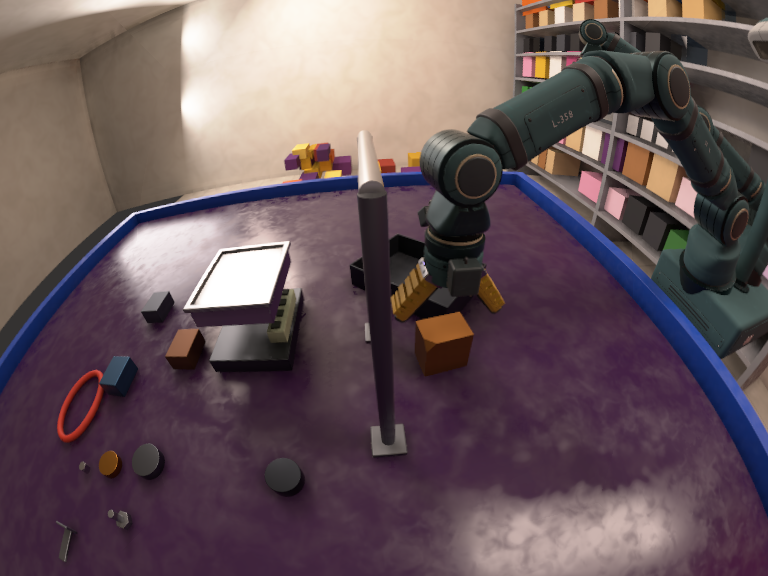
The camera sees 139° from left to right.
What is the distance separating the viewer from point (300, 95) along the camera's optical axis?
3.787 meters

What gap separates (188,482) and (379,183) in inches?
17.09

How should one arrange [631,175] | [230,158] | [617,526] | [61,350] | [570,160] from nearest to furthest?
[617,526]
[61,350]
[631,175]
[570,160]
[230,158]

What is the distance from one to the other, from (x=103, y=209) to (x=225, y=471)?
6.265 m

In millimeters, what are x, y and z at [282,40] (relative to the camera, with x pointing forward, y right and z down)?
(3254, -1387, -3382)

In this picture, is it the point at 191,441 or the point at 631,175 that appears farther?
the point at 631,175

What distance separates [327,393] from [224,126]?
4875 mm

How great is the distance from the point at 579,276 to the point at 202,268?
3.063 feet

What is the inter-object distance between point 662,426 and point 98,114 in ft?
22.392

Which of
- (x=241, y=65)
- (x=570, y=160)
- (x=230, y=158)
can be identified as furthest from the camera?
(x=230, y=158)

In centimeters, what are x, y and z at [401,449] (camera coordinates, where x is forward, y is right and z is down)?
(35.9, 2.2, 20.0)

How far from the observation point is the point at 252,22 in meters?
3.011

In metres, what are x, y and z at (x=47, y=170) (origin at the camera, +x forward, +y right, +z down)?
(2.538, -4.998, -1.745)

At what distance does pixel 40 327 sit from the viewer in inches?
21.50

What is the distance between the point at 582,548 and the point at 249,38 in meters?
5.200

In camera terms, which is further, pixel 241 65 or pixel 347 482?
pixel 241 65

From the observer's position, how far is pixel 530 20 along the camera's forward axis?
2.679 meters

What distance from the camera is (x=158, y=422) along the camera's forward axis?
0.381 metres

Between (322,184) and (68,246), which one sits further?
(68,246)

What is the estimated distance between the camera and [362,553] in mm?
259

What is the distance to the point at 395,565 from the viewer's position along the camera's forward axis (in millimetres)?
247

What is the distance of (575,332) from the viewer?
505 mm

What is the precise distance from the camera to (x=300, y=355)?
50.0cm
